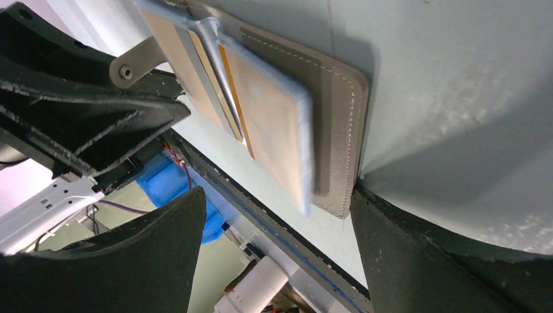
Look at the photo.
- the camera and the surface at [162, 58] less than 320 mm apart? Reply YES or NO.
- YES
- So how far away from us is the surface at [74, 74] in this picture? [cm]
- Roughly 20.5 cm from the viewpoint.
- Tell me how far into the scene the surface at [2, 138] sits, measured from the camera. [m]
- Around 0.176 m.
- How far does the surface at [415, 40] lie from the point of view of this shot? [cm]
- I'd estimate 7.1 cm.
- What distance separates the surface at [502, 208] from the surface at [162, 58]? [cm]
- Best guess: 19.3 cm.
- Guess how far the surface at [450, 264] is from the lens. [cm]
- 6.2 cm or so.
